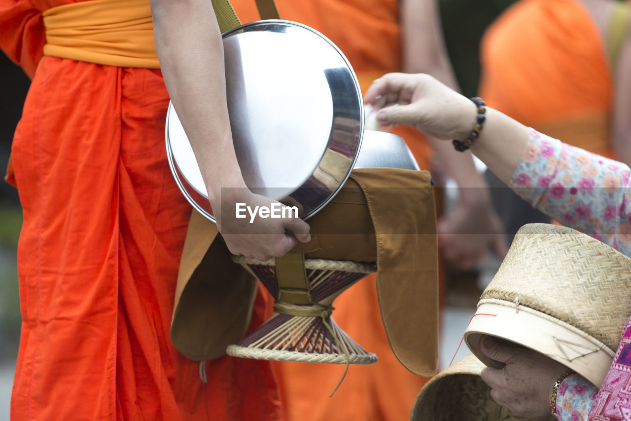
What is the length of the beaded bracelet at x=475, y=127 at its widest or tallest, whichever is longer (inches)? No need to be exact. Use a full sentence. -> Tip to tip, the beaded bracelet at x=475, y=127 measures about 3 inches.
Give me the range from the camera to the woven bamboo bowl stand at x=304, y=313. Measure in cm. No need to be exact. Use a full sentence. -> From the lens, the woven bamboo bowl stand at x=304, y=313 is about 141 centimetres away.
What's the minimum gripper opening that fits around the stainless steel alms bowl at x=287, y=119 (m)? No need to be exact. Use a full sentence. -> The true width of the stainless steel alms bowl at x=287, y=119 is 0.27 metres.
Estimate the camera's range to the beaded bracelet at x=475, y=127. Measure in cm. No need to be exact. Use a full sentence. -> From where the picture was taken, the beaded bracelet at x=475, y=127 is about 153 centimetres away.
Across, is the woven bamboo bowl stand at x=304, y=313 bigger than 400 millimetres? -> no
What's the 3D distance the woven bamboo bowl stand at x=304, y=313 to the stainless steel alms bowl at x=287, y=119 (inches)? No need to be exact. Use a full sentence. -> The stainless steel alms bowl at x=287, y=119 lies at a distance from the woven bamboo bowl stand at x=304, y=313 of about 10 inches.
